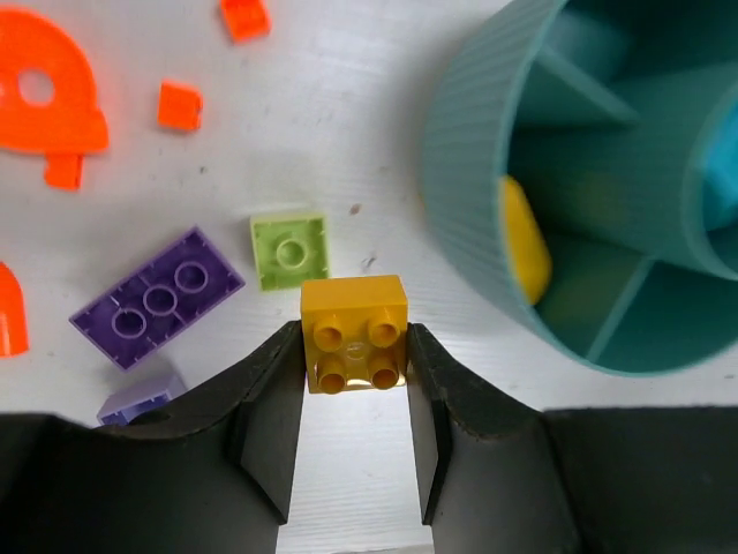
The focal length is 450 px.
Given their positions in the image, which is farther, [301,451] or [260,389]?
[301,451]

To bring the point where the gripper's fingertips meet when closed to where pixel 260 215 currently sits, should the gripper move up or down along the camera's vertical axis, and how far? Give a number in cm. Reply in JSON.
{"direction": "up", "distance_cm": 4.8}

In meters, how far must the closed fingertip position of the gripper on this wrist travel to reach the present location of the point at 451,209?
0.06

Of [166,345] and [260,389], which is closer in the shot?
[260,389]

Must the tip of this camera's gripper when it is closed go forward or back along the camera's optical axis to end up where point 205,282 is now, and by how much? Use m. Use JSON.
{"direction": "forward", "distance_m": 0.041}

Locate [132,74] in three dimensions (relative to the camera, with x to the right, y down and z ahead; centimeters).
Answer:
(-9.8, -8.5, 18.2)

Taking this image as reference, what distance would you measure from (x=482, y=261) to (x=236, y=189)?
0.12 meters

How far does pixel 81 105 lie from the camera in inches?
6.66

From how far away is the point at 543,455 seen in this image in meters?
0.04

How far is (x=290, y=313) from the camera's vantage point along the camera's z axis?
22.5 cm

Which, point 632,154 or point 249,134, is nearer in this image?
point 632,154

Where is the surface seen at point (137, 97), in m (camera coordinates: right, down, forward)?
(-0.097, -0.077, 0.184)

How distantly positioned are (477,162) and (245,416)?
10.3cm

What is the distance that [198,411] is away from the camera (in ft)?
0.26

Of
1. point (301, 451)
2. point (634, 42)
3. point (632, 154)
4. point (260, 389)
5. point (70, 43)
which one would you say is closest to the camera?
point (260, 389)

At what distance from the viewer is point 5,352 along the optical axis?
19.4 cm

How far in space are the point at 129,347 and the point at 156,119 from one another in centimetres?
9.7

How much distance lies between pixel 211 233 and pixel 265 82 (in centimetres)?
7.1

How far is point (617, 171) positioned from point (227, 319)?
17.4 cm

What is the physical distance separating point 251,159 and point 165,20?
62mm

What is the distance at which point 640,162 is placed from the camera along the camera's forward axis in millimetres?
132

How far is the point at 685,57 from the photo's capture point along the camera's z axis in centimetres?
16.9

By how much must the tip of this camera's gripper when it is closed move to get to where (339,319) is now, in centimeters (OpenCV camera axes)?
(-0.4, -0.6, -1.6)

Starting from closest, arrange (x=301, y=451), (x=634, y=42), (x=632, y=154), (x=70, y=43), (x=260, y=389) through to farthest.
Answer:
(x=260, y=389)
(x=632, y=154)
(x=70, y=43)
(x=634, y=42)
(x=301, y=451)

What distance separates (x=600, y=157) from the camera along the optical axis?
0.15 meters

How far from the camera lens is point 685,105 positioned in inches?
4.92

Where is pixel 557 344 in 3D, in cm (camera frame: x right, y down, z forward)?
(6.2, 2.0, 15.1)
